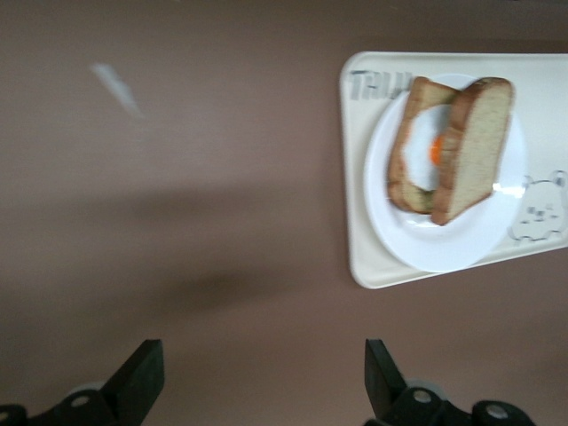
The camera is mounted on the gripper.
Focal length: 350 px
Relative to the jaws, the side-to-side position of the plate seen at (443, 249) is 20.9 cm to the right.
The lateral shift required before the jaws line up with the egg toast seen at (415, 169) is 15.1 cm to the right.
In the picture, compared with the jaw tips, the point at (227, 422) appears lower.
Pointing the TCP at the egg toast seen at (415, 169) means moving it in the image up.
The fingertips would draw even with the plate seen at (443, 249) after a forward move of 27.2 cm.
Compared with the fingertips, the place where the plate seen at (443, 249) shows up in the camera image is higher.
